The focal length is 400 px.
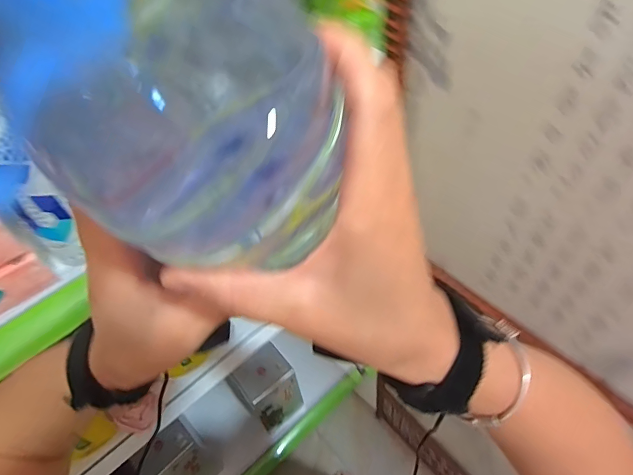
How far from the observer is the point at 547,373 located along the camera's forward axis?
0.271m

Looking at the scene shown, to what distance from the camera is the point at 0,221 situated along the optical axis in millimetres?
407

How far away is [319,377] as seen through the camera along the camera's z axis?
1.340 metres

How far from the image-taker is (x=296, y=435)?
1.281 meters

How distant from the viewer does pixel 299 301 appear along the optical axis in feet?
0.511

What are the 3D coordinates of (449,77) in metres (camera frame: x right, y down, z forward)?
(0.120, -0.144, 0.362)

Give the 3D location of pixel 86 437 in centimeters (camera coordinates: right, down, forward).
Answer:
(-40.2, 35.1, 70.2)

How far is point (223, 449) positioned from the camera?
120.6 cm

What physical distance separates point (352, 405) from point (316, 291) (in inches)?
54.25

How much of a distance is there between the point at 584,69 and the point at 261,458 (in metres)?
1.288

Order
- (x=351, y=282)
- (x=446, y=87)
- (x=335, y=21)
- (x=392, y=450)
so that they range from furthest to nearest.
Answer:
(x=392, y=450) → (x=335, y=21) → (x=446, y=87) → (x=351, y=282)

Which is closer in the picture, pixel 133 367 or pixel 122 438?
pixel 133 367

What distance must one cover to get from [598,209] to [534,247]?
0.083m

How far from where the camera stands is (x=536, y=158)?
1.135 ft

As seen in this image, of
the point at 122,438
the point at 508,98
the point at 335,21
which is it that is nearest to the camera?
the point at 508,98

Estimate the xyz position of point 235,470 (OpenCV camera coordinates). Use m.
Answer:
(-0.241, 0.694, 1.194)

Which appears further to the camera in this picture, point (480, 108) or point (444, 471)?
point (444, 471)

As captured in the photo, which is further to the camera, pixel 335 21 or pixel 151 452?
pixel 151 452

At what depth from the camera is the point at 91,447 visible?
28.11 inches

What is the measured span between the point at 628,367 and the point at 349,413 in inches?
43.99

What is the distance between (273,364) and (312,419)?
314 mm

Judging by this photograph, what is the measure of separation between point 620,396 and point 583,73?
351 mm

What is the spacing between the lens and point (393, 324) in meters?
0.160
